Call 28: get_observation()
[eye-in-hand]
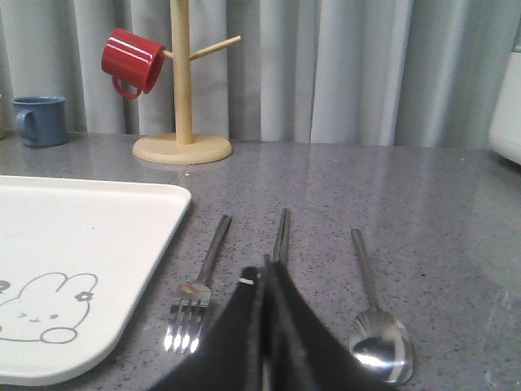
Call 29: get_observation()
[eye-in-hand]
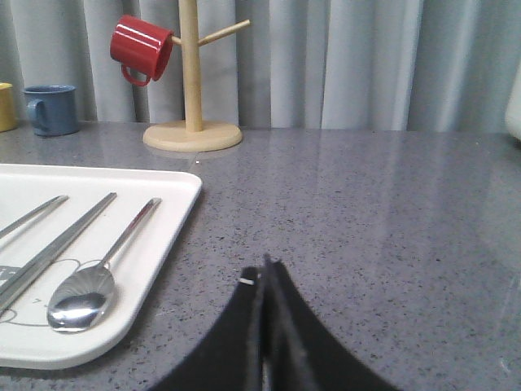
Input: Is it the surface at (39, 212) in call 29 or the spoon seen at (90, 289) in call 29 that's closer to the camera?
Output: Pretty sure it's the spoon seen at (90, 289) in call 29.
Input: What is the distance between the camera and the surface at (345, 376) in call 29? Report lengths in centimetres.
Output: About 6.4 centimetres from the camera.
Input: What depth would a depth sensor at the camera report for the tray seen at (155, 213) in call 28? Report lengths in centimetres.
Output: That's 40.4 centimetres.
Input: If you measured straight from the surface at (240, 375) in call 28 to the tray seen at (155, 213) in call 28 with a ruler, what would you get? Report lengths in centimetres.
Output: Roughly 35.4 centimetres in a straight line.
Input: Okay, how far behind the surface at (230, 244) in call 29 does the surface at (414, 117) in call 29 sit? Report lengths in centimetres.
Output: by 36.4 centimetres
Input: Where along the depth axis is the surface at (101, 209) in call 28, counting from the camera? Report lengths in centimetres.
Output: Around 40.6 centimetres.
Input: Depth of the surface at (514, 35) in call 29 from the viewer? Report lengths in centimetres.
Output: About 62.0 centimetres from the camera.
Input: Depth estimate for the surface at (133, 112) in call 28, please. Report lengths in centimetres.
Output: Its depth is about 72.1 centimetres.
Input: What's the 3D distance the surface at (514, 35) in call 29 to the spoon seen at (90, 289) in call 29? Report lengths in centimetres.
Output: Roughly 68.7 centimetres in a straight line.
